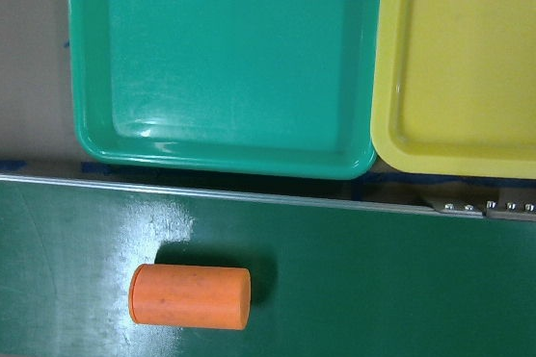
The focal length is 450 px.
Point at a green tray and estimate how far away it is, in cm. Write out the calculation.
Pixel: (224, 86)
Endpoints: (73, 89), (371, 89)
Size in the image = 371 - 73 = 298 px
Physical size ≈ 24.2 cm
Depth = focal length · physical size / size in the image = 450 · 24.2 / 298 = 36.5 cm
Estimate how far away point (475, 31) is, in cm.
36.0
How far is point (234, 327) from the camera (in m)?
0.330
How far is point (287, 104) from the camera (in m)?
0.381
